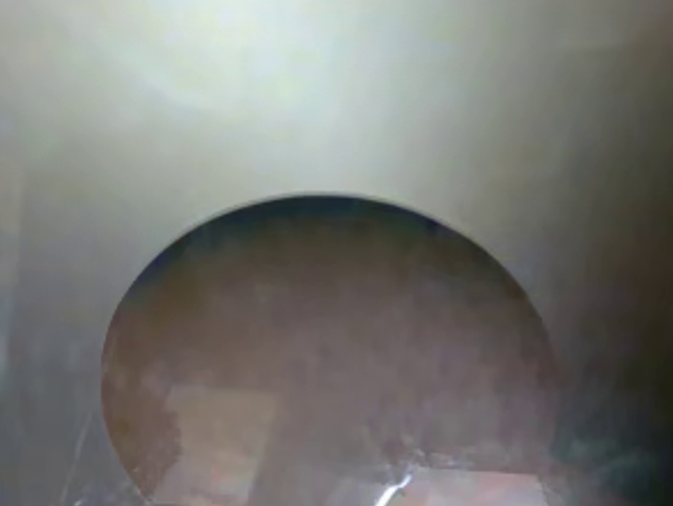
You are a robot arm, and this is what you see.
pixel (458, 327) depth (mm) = 75
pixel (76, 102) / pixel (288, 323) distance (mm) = 29
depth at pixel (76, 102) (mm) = 69
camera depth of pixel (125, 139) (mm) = 70
